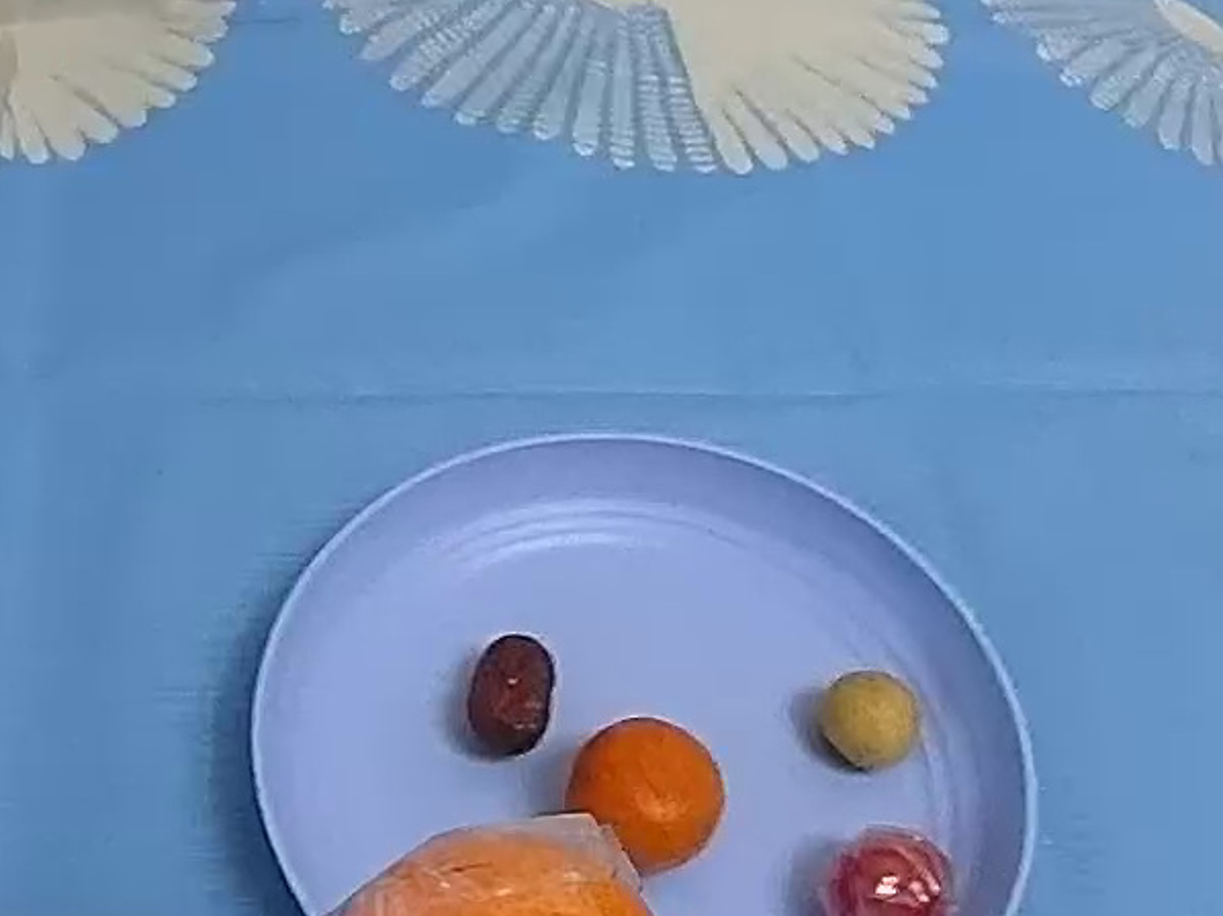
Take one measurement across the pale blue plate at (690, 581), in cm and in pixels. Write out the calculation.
Real size ~ 20.1 cm
Edge pixels: (279, 613), (1032, 827)
Size in pixels = sqrt((1032 - 279)**2 + (827 - 613)**2) = 783 px
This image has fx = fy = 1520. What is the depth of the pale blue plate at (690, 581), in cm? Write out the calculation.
Distance from the camera = focal length * real size / size in pixels = 1520 * 20.1 / 783 = 39.0 cm
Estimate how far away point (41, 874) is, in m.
0.358
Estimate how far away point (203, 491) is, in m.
0.438
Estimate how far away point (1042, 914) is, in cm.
37.9
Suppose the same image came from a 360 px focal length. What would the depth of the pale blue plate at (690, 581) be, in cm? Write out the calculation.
Distance from the camera = focal length * real size / size in pixels = 360 * 20.1 / 783 = 9.2 cm
